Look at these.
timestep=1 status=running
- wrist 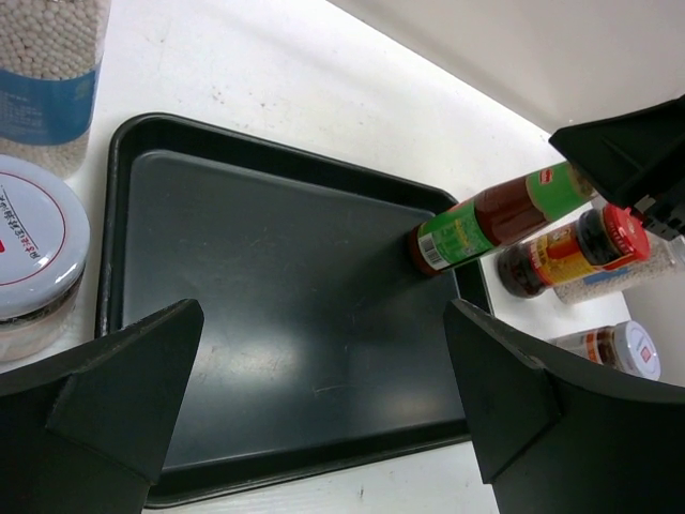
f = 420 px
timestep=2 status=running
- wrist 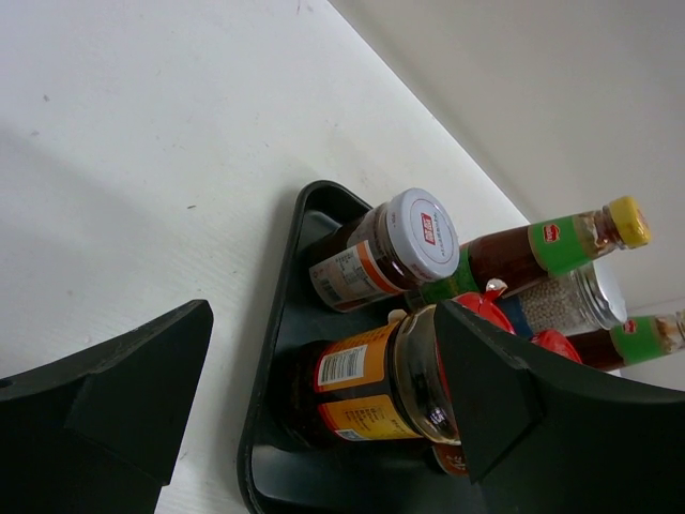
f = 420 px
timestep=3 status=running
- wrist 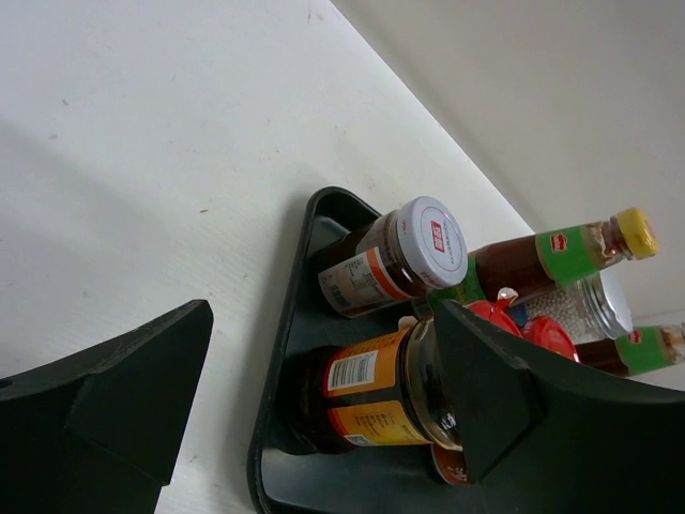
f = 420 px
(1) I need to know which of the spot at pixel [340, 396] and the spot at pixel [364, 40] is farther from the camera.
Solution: the spot at pixel [364, 40]
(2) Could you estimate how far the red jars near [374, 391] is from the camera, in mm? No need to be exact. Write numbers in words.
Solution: two hundred five millimetres
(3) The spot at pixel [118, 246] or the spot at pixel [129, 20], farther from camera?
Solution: the spot at pixel [129, 20]
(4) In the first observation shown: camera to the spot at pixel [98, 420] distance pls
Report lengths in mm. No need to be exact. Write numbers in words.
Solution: eighty-eight millimetres
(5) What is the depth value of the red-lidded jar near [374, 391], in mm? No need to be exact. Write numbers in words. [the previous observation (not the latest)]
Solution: one hundred ninety-eight millimetres
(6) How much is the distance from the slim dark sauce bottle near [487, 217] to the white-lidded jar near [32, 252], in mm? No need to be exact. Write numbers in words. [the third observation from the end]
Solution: two hundred ninety-six millimetres
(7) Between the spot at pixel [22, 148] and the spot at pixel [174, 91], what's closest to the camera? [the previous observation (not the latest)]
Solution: the spot at pixel [22, 148]
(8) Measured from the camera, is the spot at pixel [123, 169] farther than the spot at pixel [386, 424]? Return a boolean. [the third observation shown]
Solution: true
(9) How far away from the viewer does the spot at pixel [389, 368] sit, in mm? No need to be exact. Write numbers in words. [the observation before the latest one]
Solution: one hundred ninety-four millimetres
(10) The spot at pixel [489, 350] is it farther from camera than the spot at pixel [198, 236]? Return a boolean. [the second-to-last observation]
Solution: false
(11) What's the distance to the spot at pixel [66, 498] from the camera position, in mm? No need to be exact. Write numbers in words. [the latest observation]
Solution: seventy-four millimetres
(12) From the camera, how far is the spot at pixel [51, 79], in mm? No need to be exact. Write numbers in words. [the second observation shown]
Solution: two hundred thirty millimetres
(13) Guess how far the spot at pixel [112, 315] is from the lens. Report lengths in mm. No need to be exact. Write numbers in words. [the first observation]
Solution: two hundred twenty-seven millimetres
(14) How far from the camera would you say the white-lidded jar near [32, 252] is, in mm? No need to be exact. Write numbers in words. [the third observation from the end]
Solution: one hundred forty-nine millimetres
